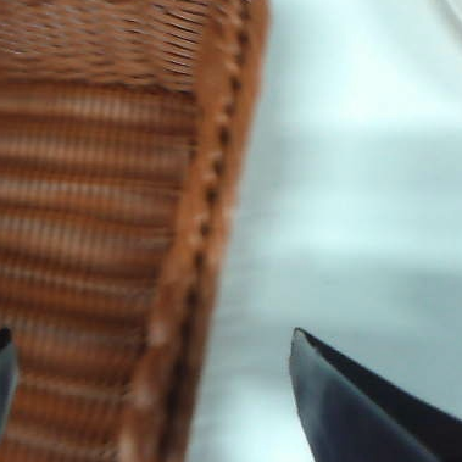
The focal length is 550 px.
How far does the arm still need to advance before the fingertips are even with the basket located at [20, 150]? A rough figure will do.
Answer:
approximately 7 inches
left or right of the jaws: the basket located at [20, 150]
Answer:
left
